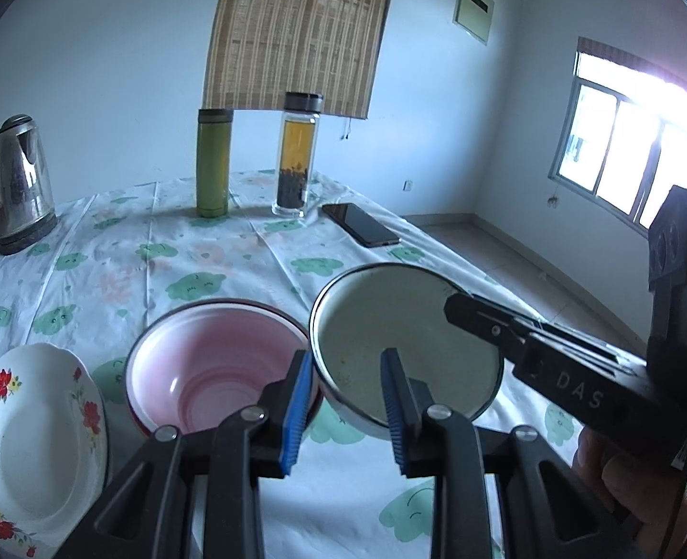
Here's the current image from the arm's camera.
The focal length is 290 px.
Prompt: Check whether the distance from the camera to the surface at (582, 207) is below 360 centimeters.
Response: yes

Prompt: Would you say the surface at (223, 286) sits under 40 centimeters away from the camera?
Response: yes

Prompt: How far away from the viewer does the surface at (136, 95) sit? Reply in plain English.
Response: About 104.2 centimeters from the camera.

Prompt: Give me the depth of the surface at (448, 295). Reply in plain English.
Response: About 17.0 centimeters from the camera.

Prompt: distance camera the surface at (290, 319)
Reply in plain English.
Response: Somewhere near 19.7 centimeters.

Prompt: Find which of the surface at (250, 428) and the surface at (322, 145) lies farther from the camera. Reply in plain English.
Response: That would be the surface at (322, 145).

Prompt: Estimate the real-world distance between the surface at (448, 295) and the surface at (136, 95). Reply in plain English.
Response: Approximately 177.9 centimeters.

Prompt: What is the direct line distance between the surface at (290, 319) and the surface at (322, 145)? Reply in plain English.
Response: 193.1 centimeters or so.

